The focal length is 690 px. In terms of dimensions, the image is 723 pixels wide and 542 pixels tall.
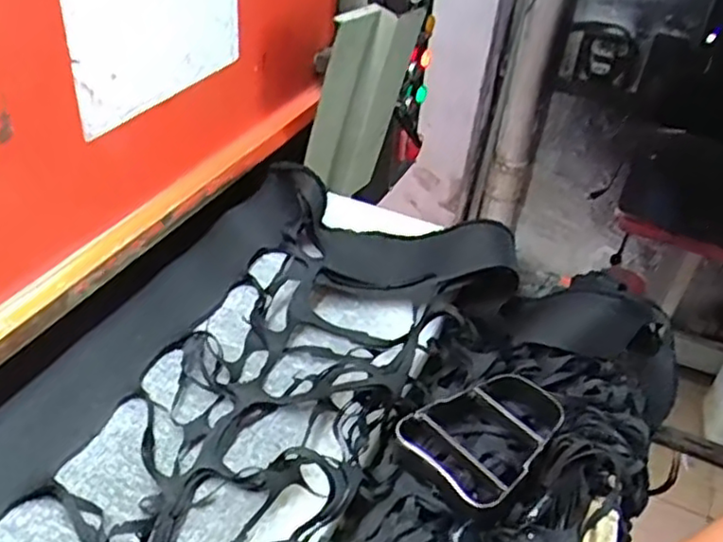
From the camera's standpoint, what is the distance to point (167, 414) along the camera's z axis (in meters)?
0.58

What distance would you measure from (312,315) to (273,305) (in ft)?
0.17

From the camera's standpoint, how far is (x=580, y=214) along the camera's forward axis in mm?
2051

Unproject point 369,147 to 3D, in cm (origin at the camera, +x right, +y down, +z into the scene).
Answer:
(1.2, -18.1, 101.4)

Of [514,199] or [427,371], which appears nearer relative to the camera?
[427,371]

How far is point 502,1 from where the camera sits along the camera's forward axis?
1.56m

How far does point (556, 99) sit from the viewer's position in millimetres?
1816

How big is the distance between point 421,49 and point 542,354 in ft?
1.89

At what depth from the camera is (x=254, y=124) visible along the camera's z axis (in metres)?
0.86

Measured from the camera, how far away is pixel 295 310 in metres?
0.69

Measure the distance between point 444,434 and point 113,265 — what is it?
0.33 meters

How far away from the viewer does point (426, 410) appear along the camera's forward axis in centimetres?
57.7

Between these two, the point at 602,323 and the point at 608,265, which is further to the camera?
the point at 608,265

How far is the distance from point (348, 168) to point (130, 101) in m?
0.47

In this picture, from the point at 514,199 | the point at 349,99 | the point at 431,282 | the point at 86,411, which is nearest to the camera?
the point at 86,411

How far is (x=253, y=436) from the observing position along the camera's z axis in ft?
1.89

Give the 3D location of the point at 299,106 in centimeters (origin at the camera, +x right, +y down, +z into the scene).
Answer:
(-7.9, -21.0, 88.2)

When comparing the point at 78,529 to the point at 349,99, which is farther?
the point at 349,99

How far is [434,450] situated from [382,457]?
0.05 metres

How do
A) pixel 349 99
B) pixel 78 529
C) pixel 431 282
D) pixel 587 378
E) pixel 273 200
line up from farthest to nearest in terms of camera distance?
1. pixel 349 99
2. pixel 273 200
3. pixel 431 282
4. pixel 587 378
5. pixel 78 529

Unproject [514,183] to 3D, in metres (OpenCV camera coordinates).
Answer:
(0.439, -0.252, 1.985)

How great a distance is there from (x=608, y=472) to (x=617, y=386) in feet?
0.41

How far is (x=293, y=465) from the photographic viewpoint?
53.2 cm
